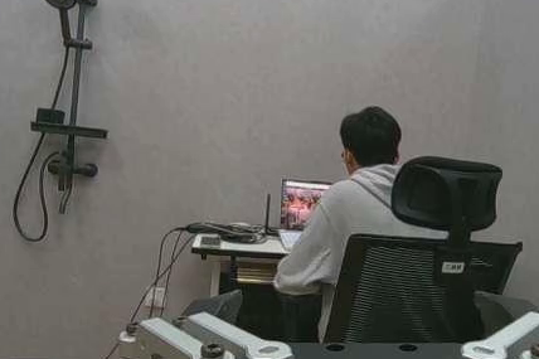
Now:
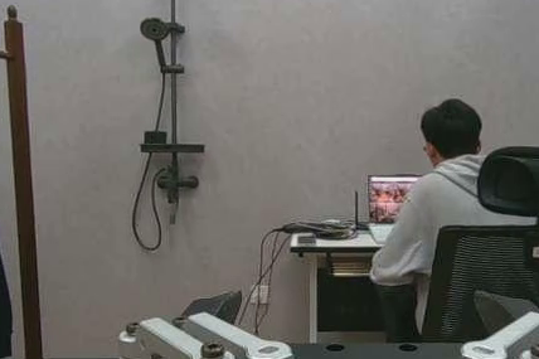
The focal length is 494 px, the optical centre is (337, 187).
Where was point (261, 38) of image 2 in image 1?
[181, 23]
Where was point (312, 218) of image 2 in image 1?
[220, 219]
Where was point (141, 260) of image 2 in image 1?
[21, 252]
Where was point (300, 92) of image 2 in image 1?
[219, 85]
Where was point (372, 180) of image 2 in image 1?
[286, 185]
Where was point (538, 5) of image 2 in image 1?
[463, 29]
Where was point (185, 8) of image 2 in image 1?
out of view
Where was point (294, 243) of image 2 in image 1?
[196, 244]
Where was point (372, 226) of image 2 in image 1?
[282, 232]
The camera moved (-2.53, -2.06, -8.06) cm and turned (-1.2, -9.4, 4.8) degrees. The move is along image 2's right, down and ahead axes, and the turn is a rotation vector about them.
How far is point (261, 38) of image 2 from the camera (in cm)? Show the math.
Same point in image 1: (181, 23)
Lens distortion: small
With the camera's turn undone = (181, 23) rotated by (1.2, 9.4, -4.8) degrees = (253, 28)
Parallax in y = 28 − 38 = -10 px
Pixels from centre = 28 − 187 = -159 px
Depth = (focal length × move down − pixels from centre × move ahead) / parallax = (494 × (-2.06) − (-159) × (-8.06)) / (-10) = (-1017.64 − 1281.54) / (-10) = -2299.18 / (-10) = 229.9 cm
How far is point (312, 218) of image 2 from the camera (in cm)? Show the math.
Same point in image 1: (220, 219)
Lens distortion: small
With the camera's turn undone = (220, 219) rotated by (1.2, 9.4, -4.8) degrees = (306, 214)
Parallax in x = 306 − 312 = -6 px, too small to triangulate
Depth by eye ≈ 240.3 cm
